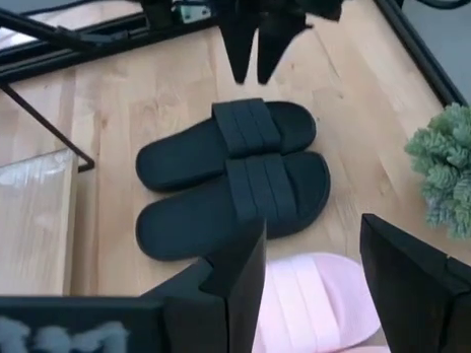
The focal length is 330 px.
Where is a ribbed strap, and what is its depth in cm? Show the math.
Pixel: (244, 119)
Edges: (220, 131), (274, 122)
Size in pixels = √((274 − 220)² + (131 − 122)²) = 55 px
Real size ≈ 6.8 cm
Distance = focal length × real size / size in pixels = 330 × 6.8 / 55 = 40.8 cm
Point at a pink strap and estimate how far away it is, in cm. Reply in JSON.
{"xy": [297, 324], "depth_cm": 29.5}
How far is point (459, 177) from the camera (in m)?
0.288
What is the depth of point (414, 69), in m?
0.487
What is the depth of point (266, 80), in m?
0.359
